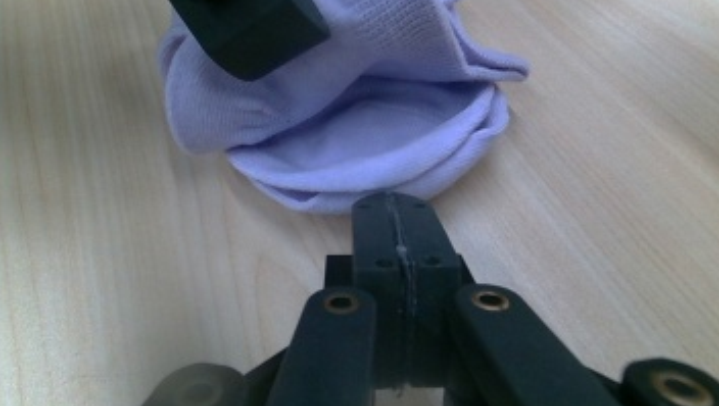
Find the real distance, not the image one, between point (x=474, y=39) and point (x=611, y=84). Answer in centimeters. No need to be exact.
I get 5 centimetres.
Find the real distance, not the image one, between point (x=5, y=133) and point (x=389, y=168). Answer in centimeters. No need to be exact.
I get 14 centimetres.
Find the real distance, not the image one, between point (x=117, y=186) and point (x=295, y=239). Answer in centimeters. No need to be exact.
I get 6 centimetres.
Is point (x=624, y=131) more remote from the camera than point (x=474, y=39)? Yes or no?
no
Under 6 centimetres from the camera, point (x=295, y=239)? Yes or no?
no
ok so point (x=389, y=168) and point (x=611, y=84), which one is further away from the camera in this shot
It would be point (x=611, y=84).
For this image, determine the depth of point (x=117, y=186). Answer in centimeters. No need to be exact.
Roughly 13 centimetres from the viewpoint.
